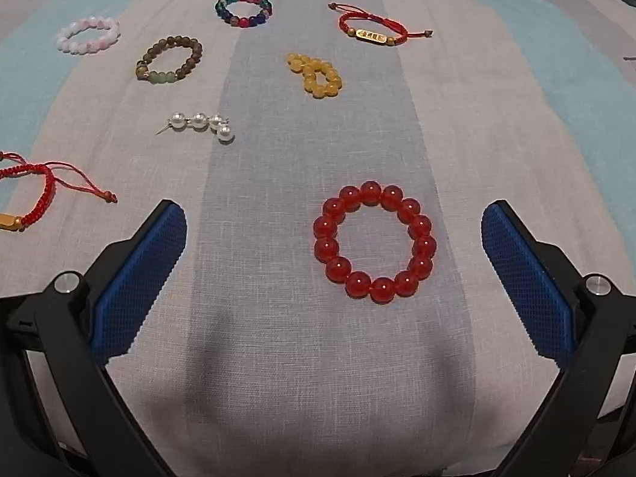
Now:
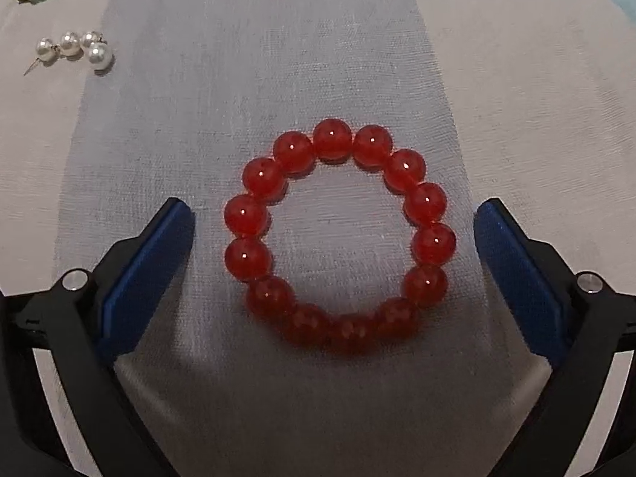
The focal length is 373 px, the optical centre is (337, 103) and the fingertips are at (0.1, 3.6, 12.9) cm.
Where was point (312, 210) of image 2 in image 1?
[359, 228]
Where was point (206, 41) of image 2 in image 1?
[292, 132]
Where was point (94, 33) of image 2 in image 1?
[219, 117]
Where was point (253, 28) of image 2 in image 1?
[321, 127]
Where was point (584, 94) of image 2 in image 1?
[520, 173]
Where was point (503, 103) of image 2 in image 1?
[465, 178]
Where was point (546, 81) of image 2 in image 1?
[494, 165]
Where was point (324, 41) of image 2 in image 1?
[364, 139]
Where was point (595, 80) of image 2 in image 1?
[530, 164]
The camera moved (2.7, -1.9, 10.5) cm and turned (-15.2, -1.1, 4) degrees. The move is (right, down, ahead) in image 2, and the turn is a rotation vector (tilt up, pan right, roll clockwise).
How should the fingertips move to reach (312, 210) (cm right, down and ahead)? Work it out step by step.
Match in image 1: (359, 228)
Lens distortion: too large to triangulate
Depth: about 11.2 cm
Right of the camera = (x - centre x) * depth / focal length = (312 - 337) * 11.2 / 373 = -0.8 cm
Down from the camera = (y - centre y) * depth / focal length = (210 - 103) * 11.2 / 373 = 3.2 cm
From the fingertips = (right, down, depth) - fingertips = (-0.8, 3.2, 11.2) - (0.1, 3.6, 12.9) = (-0.9, -0.4, -1.7) cm
If I closed now, would that point be between the fingertips? yes
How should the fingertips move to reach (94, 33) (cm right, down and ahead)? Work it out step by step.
Match in image 1: (219, 117)
Lens distortion: too large to triangulate
Depth: about 13.6 cm
Right of the camera: about -10.6 cm
Down from the camera: about -3.0 cm
From the fingertips = (right, down, depth) - fingertips = (-10.6, -3.0, 13.6) - (0.1, 3.6, 12.9) = (-10.7, -6.6, 0.7) cm
If I closed now, would that point be between the fingertips? no
